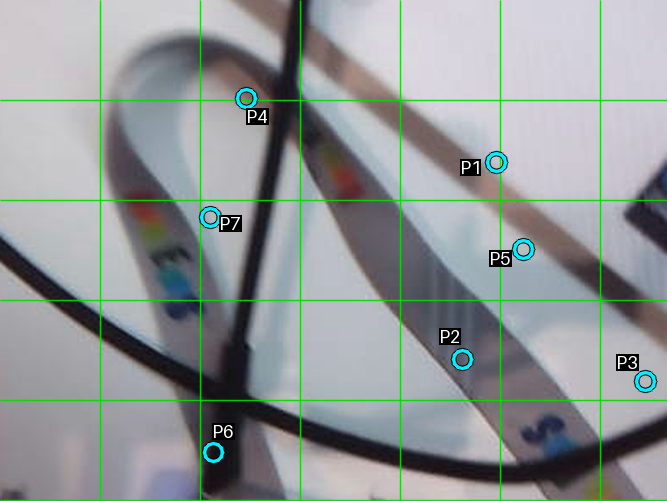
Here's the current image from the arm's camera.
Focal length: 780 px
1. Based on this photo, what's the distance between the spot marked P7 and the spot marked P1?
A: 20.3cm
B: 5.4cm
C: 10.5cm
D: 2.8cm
B: 5.4cm
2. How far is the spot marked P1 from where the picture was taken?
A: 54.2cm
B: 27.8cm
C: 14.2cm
C: 14.2cm
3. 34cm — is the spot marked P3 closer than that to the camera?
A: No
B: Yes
B: Yes
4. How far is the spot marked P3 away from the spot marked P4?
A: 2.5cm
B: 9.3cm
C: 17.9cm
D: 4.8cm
B: 9.3cm
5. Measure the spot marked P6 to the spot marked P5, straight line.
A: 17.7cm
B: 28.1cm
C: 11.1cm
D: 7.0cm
D: 7.0cm
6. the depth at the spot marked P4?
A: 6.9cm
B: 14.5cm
B: 14.5cm
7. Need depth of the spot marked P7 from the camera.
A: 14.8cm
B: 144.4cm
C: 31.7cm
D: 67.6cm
A: 14.8cm
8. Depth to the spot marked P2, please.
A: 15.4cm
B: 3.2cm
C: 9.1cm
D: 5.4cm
A: 15.4cm
